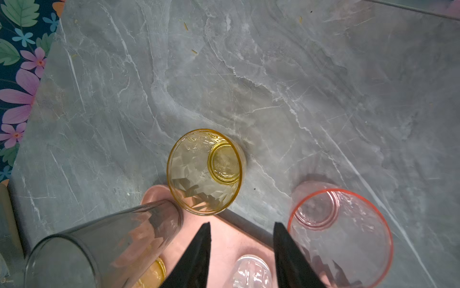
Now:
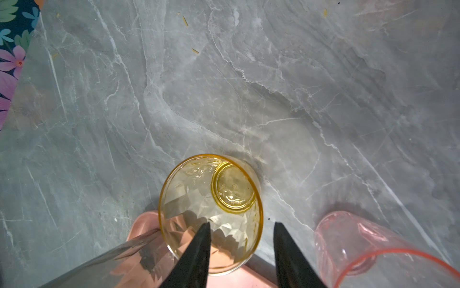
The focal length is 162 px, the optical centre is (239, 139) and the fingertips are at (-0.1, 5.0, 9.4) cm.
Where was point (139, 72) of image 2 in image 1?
[147, 69]
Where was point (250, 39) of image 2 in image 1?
[240, 42]
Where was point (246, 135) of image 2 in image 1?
[236, 121]
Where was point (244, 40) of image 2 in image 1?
[234, 43]
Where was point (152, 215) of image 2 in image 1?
[159, 188]
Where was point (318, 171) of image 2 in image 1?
[294, 149]
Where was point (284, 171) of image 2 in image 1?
[266, 150]
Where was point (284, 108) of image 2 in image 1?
[267, 98]
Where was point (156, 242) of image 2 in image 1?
[162, 206]
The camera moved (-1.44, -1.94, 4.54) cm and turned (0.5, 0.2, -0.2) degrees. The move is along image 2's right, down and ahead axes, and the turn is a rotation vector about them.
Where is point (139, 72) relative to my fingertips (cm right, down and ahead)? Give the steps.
Match in image 1: (147, 69)
Lens distortion: small
Without the rotation = (147, 69) rotated by (-0.5, -0.2, 0.2) degrees = (147, 70)
Parallax in x = 147 - 139 = 8 px, too small to triangulate
Depth by eye ≈ 24.8 cm
Right of the camera ≈ -15.5 cm
Down from the camera ≈ -9.6 cm
From the fingertips = (right, down, depth) - fingertips = (-15.5, -9.6, 24.8) - (-0.1, 5.0, 9.4) = (-15.4, -14.6, 15.4) cm
Is that point where the fingertips would close? no
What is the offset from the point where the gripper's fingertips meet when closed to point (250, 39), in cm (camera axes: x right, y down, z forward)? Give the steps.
Match in image 1: (240, 42)
Lens distortion: small, but non-square pixels can throw off triangulation
Depth by eye ≈ 21.5 cm
Right of the camera ≈ 1.4 cm
Down from the camera ≈ -12.4 cm
From the fingertips = (right, down, depth) - fingertips = (1.4, -12.4, 21.5) - (-0.1, 5.0, 9.4) = (1.5, -17.4, 12.1) cm
Is that point where the fingertips would close? no
